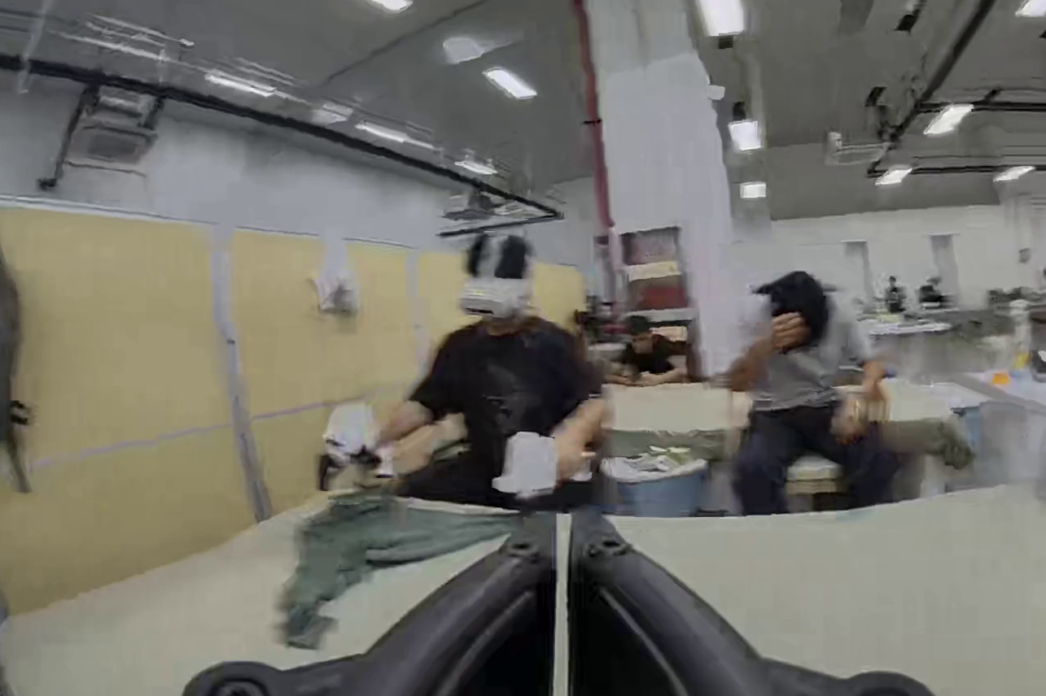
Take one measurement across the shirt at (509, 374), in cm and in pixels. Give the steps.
Real size ~ 40.9 cm
Edges: (464, 416), (560, 329)
Apparent size = sqrt((560 - 464)**2 + (416 - 329)**2) = 130 px
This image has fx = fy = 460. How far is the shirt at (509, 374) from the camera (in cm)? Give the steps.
Distance = focal length * real size / apparent size = 460 * 40.9 / 130 = 144.7 cm
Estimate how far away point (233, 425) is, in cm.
124.4
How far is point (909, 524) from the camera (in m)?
0.74
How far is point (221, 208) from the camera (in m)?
6.92
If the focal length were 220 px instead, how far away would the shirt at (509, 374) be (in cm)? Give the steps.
Distance = focal length * real size / apparent size = 220 * 40.9 / 130 = 69.2 cm
